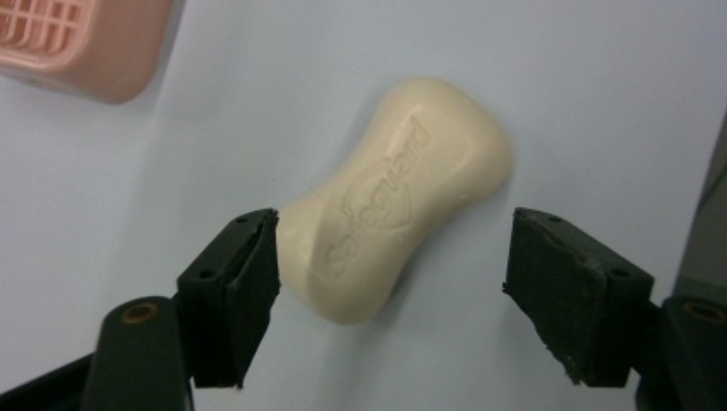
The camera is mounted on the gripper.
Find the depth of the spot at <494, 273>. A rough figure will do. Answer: Close to 6 inches.
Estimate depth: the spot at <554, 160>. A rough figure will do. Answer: Depth: 6 inches.
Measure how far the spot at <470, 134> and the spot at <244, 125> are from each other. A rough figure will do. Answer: The distance is about 4 inches.
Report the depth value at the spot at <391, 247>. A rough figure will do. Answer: 5 inches, roughly.
